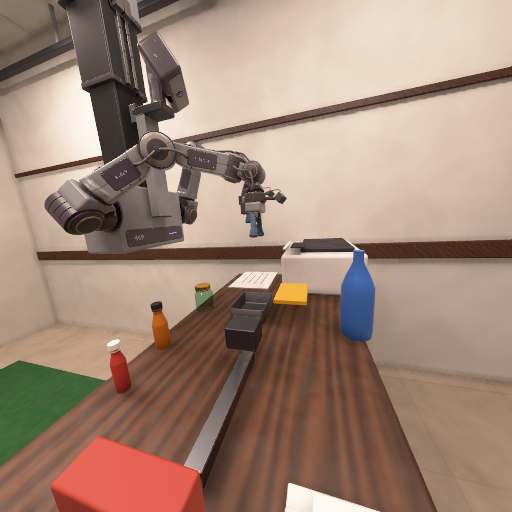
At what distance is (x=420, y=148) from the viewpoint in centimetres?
106.7

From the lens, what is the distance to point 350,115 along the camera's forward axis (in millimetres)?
1124

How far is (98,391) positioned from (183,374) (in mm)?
174

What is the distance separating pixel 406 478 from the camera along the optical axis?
9.75 inches

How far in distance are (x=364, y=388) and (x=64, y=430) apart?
21.70 inches

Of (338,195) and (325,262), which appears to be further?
(338,195)

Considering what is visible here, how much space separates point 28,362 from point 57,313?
32.99 inches

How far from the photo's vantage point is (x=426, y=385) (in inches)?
46.79

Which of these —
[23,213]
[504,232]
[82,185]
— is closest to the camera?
[82,185]

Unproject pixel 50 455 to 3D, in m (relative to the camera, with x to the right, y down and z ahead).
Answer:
(-0.321, 0.311, 0.300)

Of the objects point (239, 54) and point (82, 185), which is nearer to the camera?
point (82, 185)

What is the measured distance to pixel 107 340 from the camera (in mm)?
1898

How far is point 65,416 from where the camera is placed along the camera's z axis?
362 millimetres

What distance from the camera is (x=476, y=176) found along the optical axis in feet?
3.367

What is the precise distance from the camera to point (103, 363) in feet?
5.175

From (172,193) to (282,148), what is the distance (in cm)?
83.4

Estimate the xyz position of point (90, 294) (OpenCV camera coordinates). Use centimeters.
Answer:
(-178.5, 41.5, 207.4)

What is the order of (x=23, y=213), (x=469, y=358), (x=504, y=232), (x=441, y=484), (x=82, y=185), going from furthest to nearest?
1. (x=23, y=213)
2. (x=469, y=358)
3. (x=504, y=232)
4. (x=441, y=484)
5. (x=82, y=185)

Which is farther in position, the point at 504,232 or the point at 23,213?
the point at 23,213

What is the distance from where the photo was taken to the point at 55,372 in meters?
1.496

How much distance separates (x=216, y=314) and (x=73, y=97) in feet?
7.484

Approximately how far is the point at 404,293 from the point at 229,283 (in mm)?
1117

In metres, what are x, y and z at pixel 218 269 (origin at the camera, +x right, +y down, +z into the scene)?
(-0.307, 0.111, 1.576)
